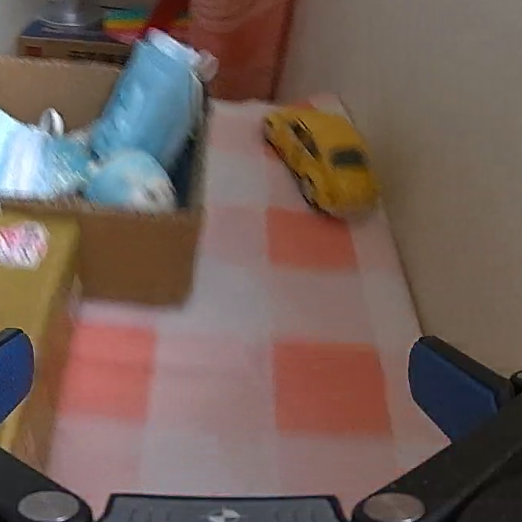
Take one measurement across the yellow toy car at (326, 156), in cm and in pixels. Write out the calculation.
True span ≈ 5.1 cm
Edges: (295, 177), (359, 135)
Span in the image = √((359 − 295)² + (177 − 135)²) = 77 px
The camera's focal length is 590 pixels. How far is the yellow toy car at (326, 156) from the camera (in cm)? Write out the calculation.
Depth = focal length × true span / span in the image = 590 × 5.1 / 77 = 39.1 cm
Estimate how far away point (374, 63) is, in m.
0.444
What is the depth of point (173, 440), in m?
0.231
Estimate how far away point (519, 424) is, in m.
0.073
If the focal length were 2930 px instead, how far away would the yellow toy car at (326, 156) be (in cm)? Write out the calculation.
Depth = focal length × true span / span in the image = 2930 × 5.1 / 77 = 194.1 cm
